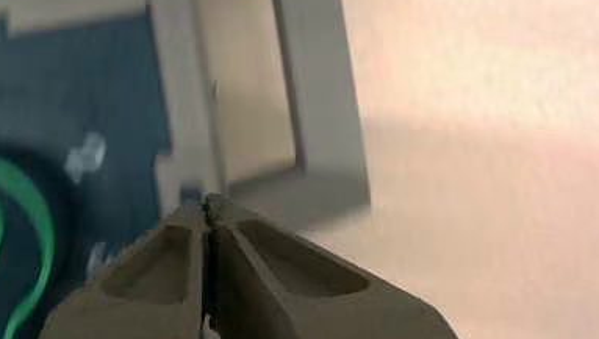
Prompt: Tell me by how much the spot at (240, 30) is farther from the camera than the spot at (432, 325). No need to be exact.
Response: 0.16 m

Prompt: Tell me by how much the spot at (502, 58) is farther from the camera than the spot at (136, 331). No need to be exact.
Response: 0.18 m

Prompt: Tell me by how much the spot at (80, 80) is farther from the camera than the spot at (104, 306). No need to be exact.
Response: 0.08 m

